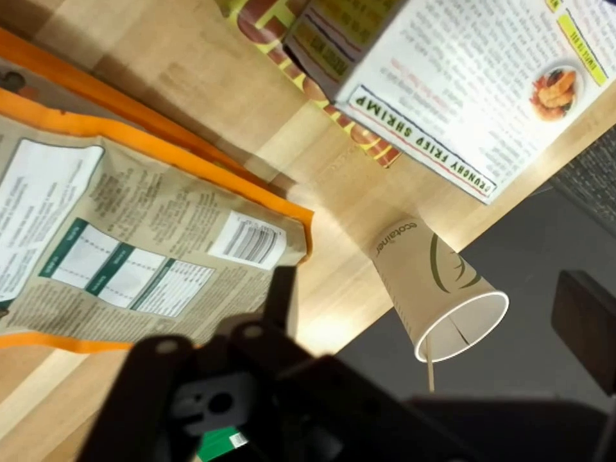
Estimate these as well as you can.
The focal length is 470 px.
Q: Depth to the paper cup seen at x=427, y=272, please.
A: The distance from the camera to the paper cup seen at x=427, y=272 comes out to 15.1 inches.
Q: Give me the range from the camera to point x=303, y=31.
A: Point x=303, y=31 sits 7.9 inches from the camera.
Q: Need the farther of point x=311, y=325 and point x=464, y=327 from the camera.
A: Of point x=311, y=325 and point x=464, y=327, the one farther from the camera is point x=311, y=325.
Q: Work out how far point x=183, y=418 is from the camera's viewpoint.
A: The distance between the lens and point x=183, y=418 is 4.2 inches.
Q: Length of the straight line joining the paper cup seen at x=427, y=272 and point x=376, y=237?
A: The paper cup seen at x=427, y=272 and point x=376, y=237 are 2.7 inches apart.
